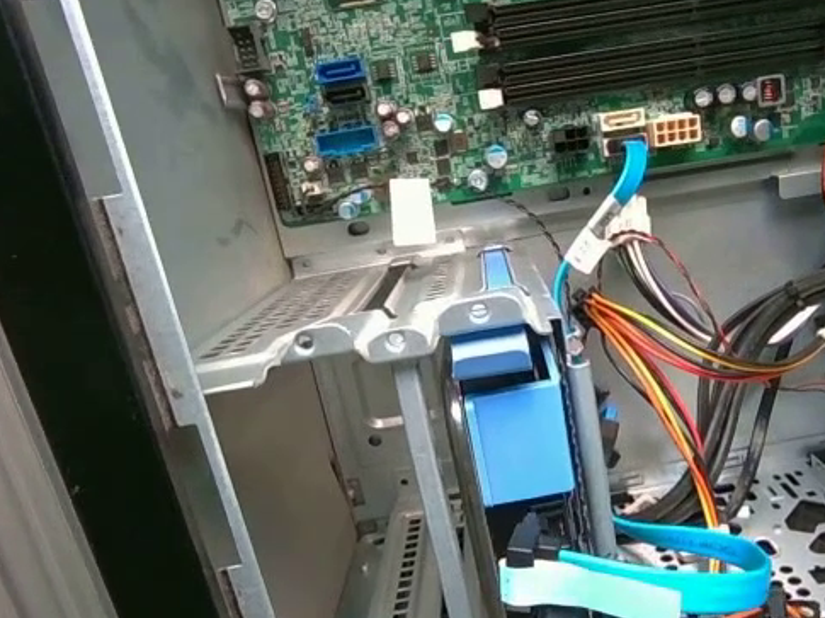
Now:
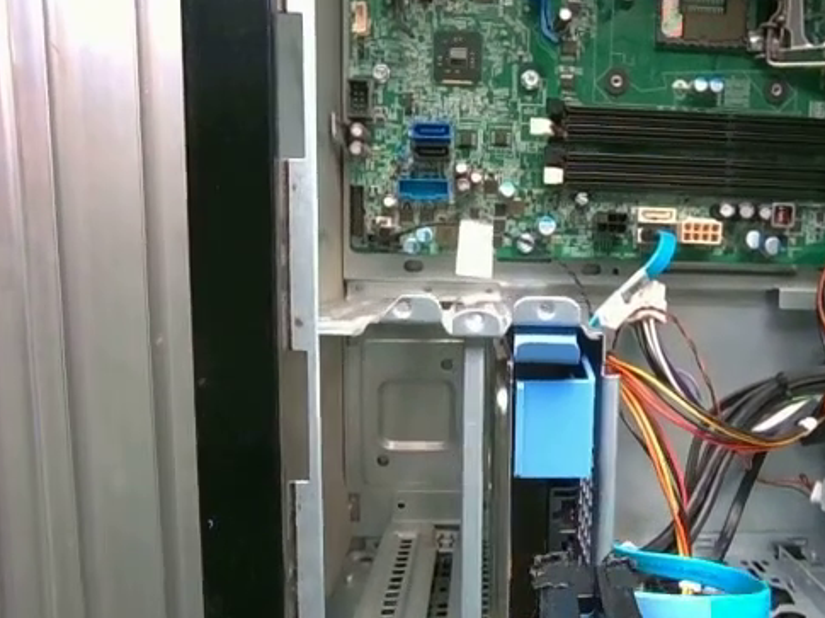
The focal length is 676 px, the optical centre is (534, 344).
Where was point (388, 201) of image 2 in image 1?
[309, 165]
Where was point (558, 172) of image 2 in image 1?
[496, 93]
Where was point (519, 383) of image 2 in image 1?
[468, 402]
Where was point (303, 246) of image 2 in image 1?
[154, 301]
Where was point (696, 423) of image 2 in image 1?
[698, 362]
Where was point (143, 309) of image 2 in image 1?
hidden
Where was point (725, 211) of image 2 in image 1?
[701, 100]
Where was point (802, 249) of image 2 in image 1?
[798, 126]
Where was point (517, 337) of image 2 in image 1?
[454, 349]
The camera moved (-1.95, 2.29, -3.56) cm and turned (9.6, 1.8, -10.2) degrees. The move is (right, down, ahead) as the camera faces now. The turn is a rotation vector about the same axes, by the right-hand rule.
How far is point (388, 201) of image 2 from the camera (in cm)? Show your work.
Match in image 1: (309, 165)
Lens distortion: small
Corrected for the turn = (309, 165) rotated by (-9.6, -1.8, 10.2) degrees = (318, 243)
Parallax in x = 318 − 388 = -70 px
Pixels from centre = 318 − 534 = -216 px
Depth = (focal length × move right − pixels from centre × move ahead) ÷ parallax = (676 × (-1.95) − (-216) × (-3.56)) ÷ (-70) = (-1318.2 − 768.96) ÷ (-70) = -2087.16 ÷ (-70) = 29.8 cm
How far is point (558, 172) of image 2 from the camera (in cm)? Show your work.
Match in image 1: (496, 93)
Lens distortion: small
Corrected for the turn = (496, 93) rotated by (-9.6, -1.8, 10.2) degrees = (510, 210)
Parallax in x = 510 − 558 = -48 px
Pixels from centre = 510 − 534 = -24 px
Depth = (focal length × move right − pixels from centre × move ahead) ÷ parallax = (676 × (-1.95) − (-24) × (-3.56)) ÷ (-48) = (-1318.2 − 85.44) ÷ (-48) = -1403.64 ÷ (-48) = 29.2 cm
